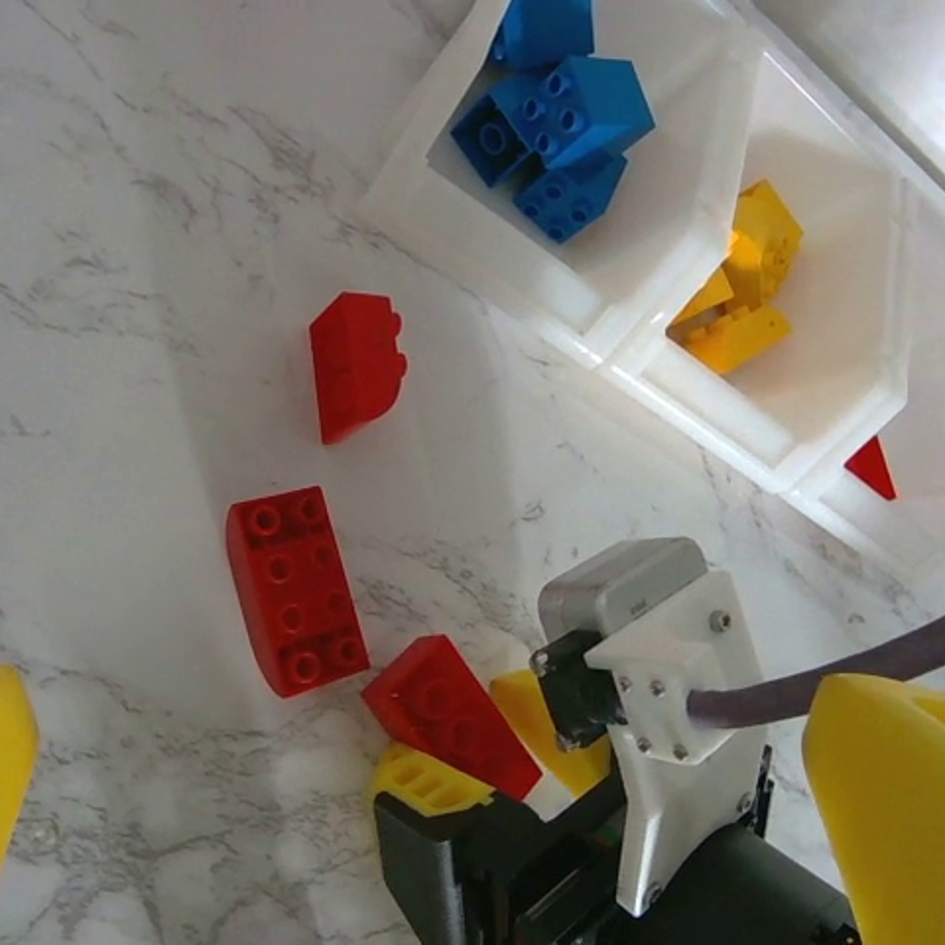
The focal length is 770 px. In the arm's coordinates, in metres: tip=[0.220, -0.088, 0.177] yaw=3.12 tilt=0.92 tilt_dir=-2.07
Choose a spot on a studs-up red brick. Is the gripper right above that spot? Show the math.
Studs-up red brick: pixel (306, 638)
Going straight down, the gripper lands at: (133, 690)
Offset right in the image ≈ 0.048 m
Offset up in the image ≈ 0.017 m
Image right, in the arm's axes = (cos(yaw), sin(yaw)) = (cos(3.12), sin(3.12)) = (-1.000, 0.022)
Image up, in the arm's axes = (-sin(yaw), cos(yaw)) = (-0.022, -1.000)
Move = offset right × image right + offset up × image up = 0.048 × (-1.000, 0.022) + 0.017 × (-0.022, -1.000) = (-0.048, -0.016) m
Goal = tip + move = (0.220, -0.088) + (-0.048, -0.016) = (0.172, -0.104) m
Distance to move = √((-0.048)² + (-0.016)²) = 0.051 m
Lined up (within 0.02 m)? 0.051 ≥ 0.02, so no
